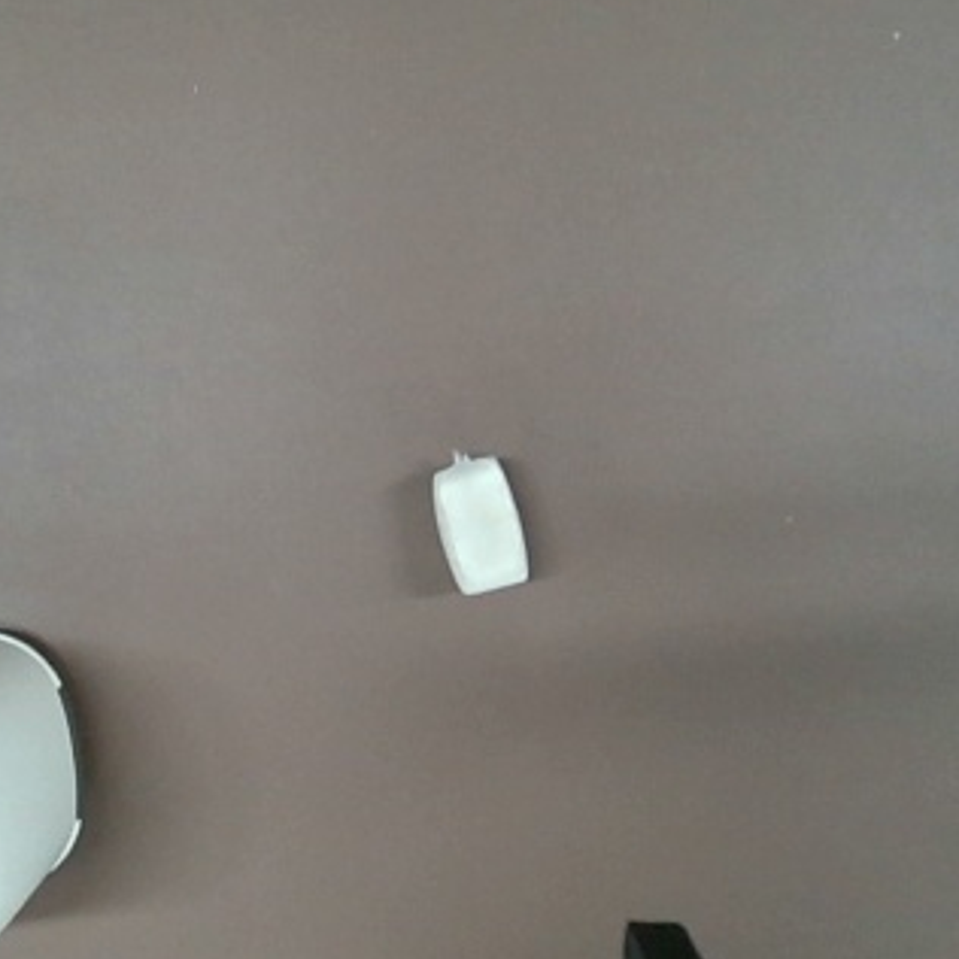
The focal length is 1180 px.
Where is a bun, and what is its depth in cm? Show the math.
Position in the image: (481, 526)
Opposite edges: (460, 452), (495, 591)
Size in pixels = sqrt((495 - 460)**2 + (591 - 452)**2) = 143 px
Real size ~ 6.9 cm
Depth = focal length * real size / size in pixels = 1180 * 6.9 / 143 = 56.9 cm
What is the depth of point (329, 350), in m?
0.597
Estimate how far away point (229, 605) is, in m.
0.610
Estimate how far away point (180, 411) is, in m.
0.601
